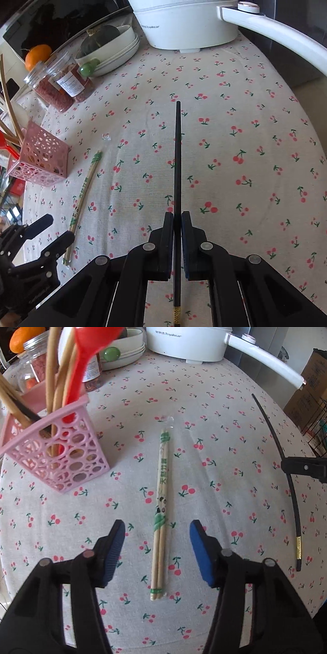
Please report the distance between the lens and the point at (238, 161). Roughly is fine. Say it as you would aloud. fifteen centimetres
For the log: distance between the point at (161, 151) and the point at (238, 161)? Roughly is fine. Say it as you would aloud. nine centimetres
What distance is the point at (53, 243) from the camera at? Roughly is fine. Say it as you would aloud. twelve centimetres
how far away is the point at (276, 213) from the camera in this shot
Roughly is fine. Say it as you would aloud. twelve centimetres
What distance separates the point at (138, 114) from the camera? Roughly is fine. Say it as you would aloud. twenty-two centimetres
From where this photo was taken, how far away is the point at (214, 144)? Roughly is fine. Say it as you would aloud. seventeen centimetres
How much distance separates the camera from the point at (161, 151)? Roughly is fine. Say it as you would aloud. nineteen centimetres
